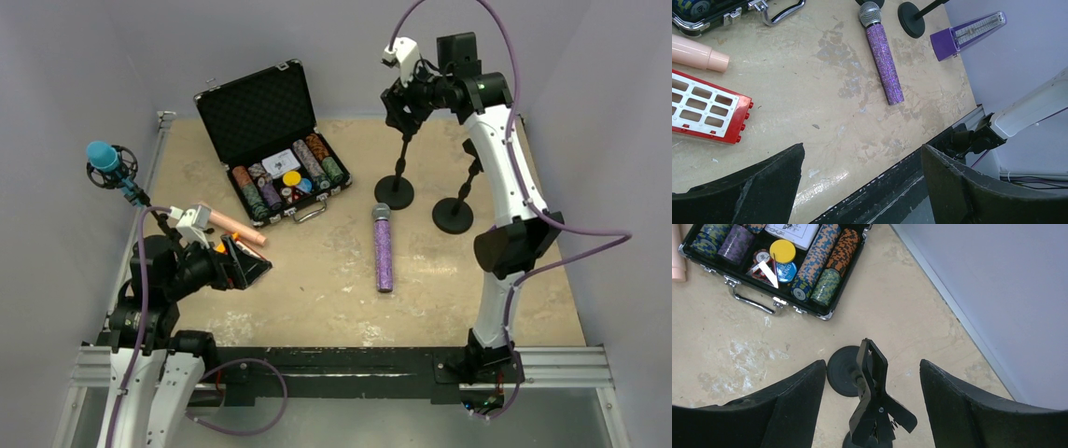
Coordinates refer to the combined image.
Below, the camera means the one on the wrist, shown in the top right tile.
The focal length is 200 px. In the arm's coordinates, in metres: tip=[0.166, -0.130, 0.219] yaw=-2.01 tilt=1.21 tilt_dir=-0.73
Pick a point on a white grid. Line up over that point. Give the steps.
White grid: pixel (707, 112)
Where the gripper would land: (781, 157)
Error right in the picture ≈ -0.099 m
Error up in the picture ≈ 0.045 m
Picture right, in the arm's axes = (cos(yaw), sin(yaw)) = (cos(-2.01), sin(-2.01)) = (-0.425, -0.905)
Picture up, in the arm's axes = (-sin(yaw), cos(yaw)) = (0.905, -0.425)
Move = error right × picture right + error up × picture up = -0.099 × (-0.425, -0.905) + 0.045 × (0.905, -0.425) = (0.083, 0.070) m
Target = tip + move = (0.166, -0.130) + (0.083, 0.070) = (0.249, -0.060) m
Length of the move = √(0.083² + 0.070²) = 0.109 m
Lined up before moving (within 0.02 m)? 0.109 ≥ 0.02, so no
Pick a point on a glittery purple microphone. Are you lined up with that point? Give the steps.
Glittery purple microphone: pixel (884, 61)
Where the gripper would land: (781, 157)
Error right in the picture ≈ 0.183 m
Error up in the picture ≈ 0.219 m
Picture right, in the arm's axes = (cos(yaw), sin(yaw)) = (cos(-2.01), sin(-2.01)) = (-0.425, -0.905)
Picture up, in the arm's axes = (-sin(yaw), cos(yaw)) = (0.905, -0.425)
Move = error right × picture right + error up × picture up = 0.183 × (-0.425, -0.905) + 0.219 × (0.905, -0.425) = (0.120, -0.259) m
Target = tip + move = (0.166, -0.130) + (0.120, -0.259) = (0.286, -0.389) m
Length of the move = √(0.120² + (-0.259)²) = 0.285 m
Lined up (within 0.02 m)? 0.285 ≥ 0.02, so no
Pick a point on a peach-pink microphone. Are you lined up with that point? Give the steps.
Peach-pink microphone: pixel (697, 53)
Where the gripper would land: (781, 157)
Error right in the picture ≈ -0.121 m
Error up in the picture ≈ 0.119 m
Picture right, in the arm's axes = (cos(yaw), sin(yaw)) = (cos(-2.01), sin(-2.01)) = (-0.425, -0.905)
Picture up, in the arm's axes = (-sin(yaw), cos(yaw)) = (0.905, -0.425)
Move = error right × picture right + error up × picture up = -0.121 × (-0.425, -0.905) + 0.119 × (0.905, -0.425) = (0.159, 0.059) m
Target = tip + move = (0.166, -0.130) + (0.159, 0.059) = (0.325, -0.071) m
Length of the move = √(0.159² + 0.059²) = 0.170 m
Lined up (within 0.02 m)? 0.170 ≥ 0.02, so no
